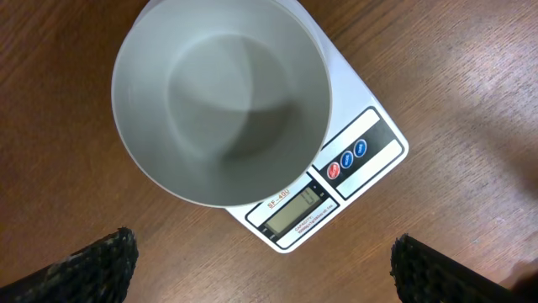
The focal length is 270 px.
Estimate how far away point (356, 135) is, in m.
0.22
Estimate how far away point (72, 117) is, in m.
0.23
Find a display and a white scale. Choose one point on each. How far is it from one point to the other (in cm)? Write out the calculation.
Display: at (307, 199), depth ≈ 23.9 cm
White scale: at (365, 148), depth ≈ 22.9 cm
Gap across the image ≈ 6.5 cm
Depth gap = 23.9 - 22.9 = 1.0 cm
Straight-line distance = √(gap across the image² + depth gap²) = √(6.5² + 1.0²) = 6.6 cm
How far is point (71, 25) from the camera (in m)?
0.21
